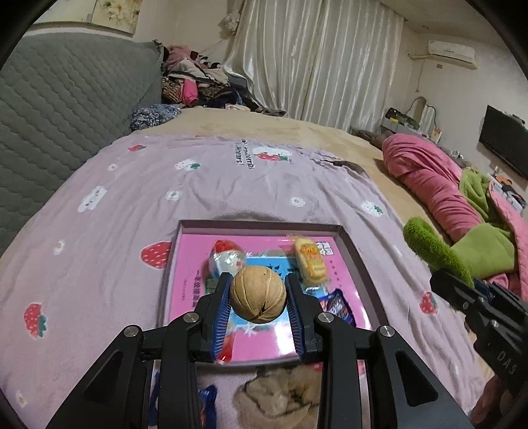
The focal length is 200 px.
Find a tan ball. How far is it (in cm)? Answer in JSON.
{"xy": [258, 294], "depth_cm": 9.6}
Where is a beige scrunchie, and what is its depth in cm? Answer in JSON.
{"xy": [280, 396], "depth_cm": 15.3}
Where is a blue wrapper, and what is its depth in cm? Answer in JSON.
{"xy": [340, 305], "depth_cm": 25.2}
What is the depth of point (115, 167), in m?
0.452
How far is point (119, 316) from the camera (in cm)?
20.2
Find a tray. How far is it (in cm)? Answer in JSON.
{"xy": [357, 262], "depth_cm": 32.7}
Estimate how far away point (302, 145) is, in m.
0.838
